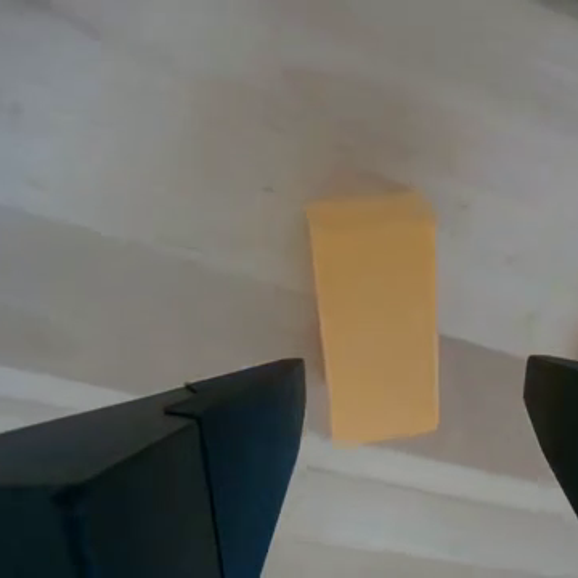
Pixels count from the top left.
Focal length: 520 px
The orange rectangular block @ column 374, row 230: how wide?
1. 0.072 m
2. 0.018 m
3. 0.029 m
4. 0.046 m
3. 0.029 m
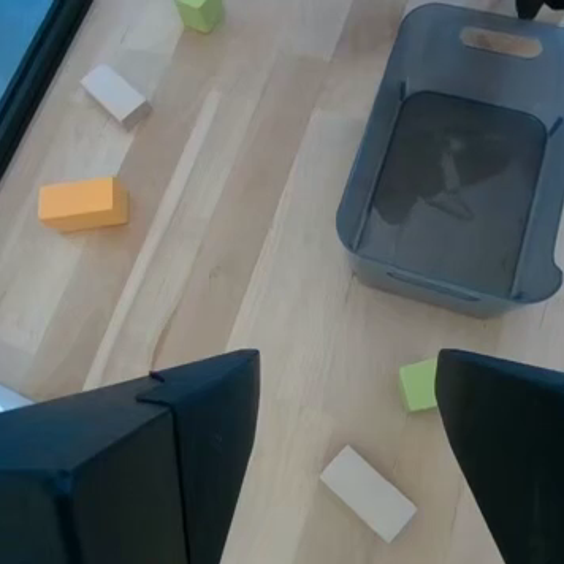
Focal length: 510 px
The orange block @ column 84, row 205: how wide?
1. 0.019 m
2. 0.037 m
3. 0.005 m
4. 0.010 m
2. 0.037 m
